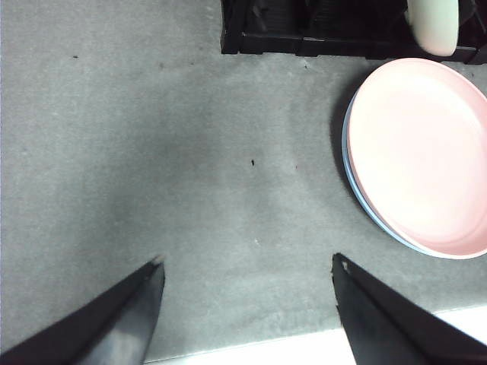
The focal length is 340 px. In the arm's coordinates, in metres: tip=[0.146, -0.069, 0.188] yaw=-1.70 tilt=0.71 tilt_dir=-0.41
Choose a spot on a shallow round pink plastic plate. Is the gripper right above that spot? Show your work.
Shallow round pink plastic plate: at (415, 131)
Spot straight below the gripper: (201, 282)
Offset right in the picture ≈ 0.222 m
Offset up in the picture ≈ 0.158 m
Picture right, in the arm's axes = (cos(yaw), sin(yaw)) = (cos(-1.70), sin(-1.70)) = (-0.129, -0.992)
Picture up, in the arm's axes = (-sin(yaw), cos(yaw)) = (0.992, -0.129)
Move = offset right × picture right + offset up × picture up = 0.222 × (-0.129, -0.992) + 0.158 × (0.992, -0.129) = (0.128, -0.241) m
Target = tip + move = (0.146, -0.069) + (0.128, -0.241) = (0.274, -0.310) m
Length of the move = √(0.128² + (-0.241)²) = 0.273 m
Lined up (within 0.02 m)? 0.273 ≥ 0.02, so no
